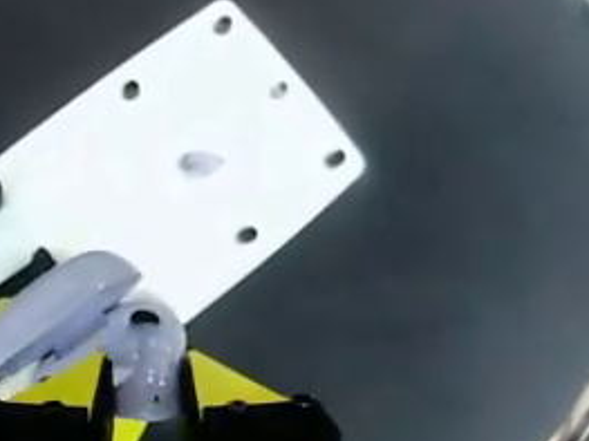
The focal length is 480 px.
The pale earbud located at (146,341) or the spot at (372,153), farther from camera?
The spot at (372,153).
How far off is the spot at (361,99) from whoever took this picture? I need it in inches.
13.3 in.
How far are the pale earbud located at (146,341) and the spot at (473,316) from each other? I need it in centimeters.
30.6 cm.
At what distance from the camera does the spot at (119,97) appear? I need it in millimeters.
285 mm.
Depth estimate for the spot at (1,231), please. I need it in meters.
0.255 m.
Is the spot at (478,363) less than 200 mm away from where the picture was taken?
No.
